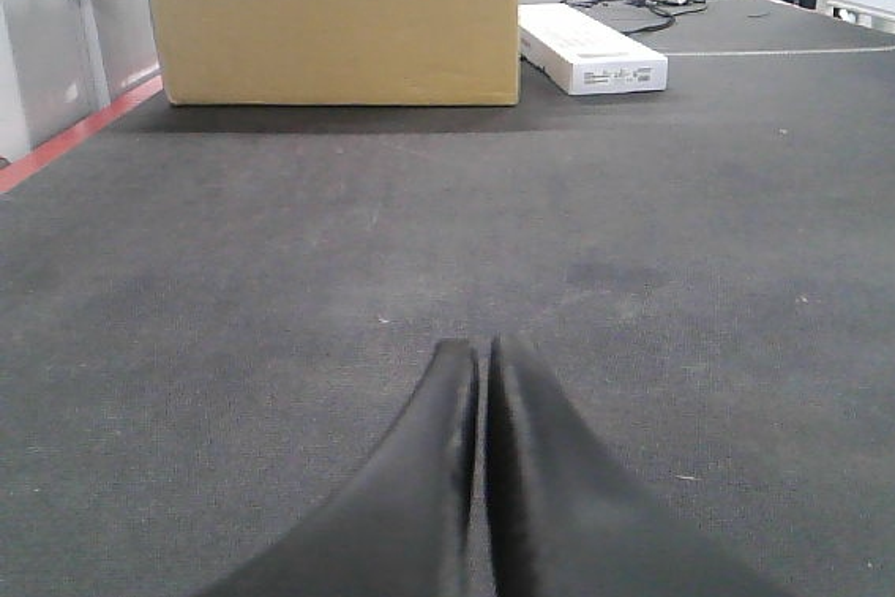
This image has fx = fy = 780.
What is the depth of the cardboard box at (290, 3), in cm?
94.0
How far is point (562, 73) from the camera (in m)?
1.087
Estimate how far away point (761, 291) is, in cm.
53.0
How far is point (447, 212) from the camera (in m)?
0.670
